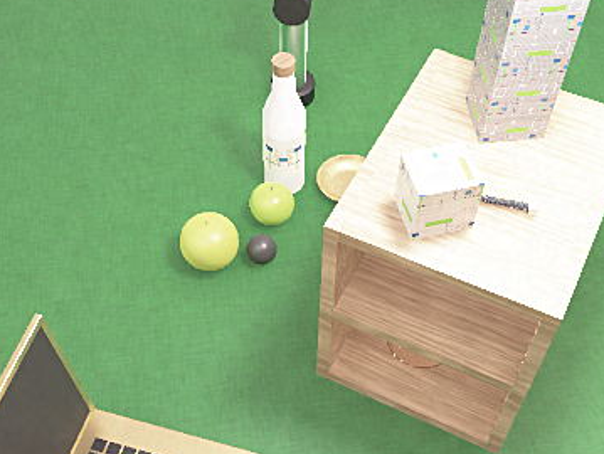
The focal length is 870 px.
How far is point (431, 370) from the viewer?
3.609 feet

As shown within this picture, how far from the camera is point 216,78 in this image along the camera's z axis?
1.46m

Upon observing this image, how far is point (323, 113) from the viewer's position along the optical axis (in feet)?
4.63

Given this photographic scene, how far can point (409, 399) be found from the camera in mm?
1074

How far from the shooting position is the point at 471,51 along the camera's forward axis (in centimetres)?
150.8

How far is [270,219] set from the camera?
1.23 meters

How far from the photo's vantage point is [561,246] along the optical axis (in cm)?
86.3

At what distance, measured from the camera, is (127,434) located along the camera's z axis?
1.04 meters

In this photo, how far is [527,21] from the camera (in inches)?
32.47
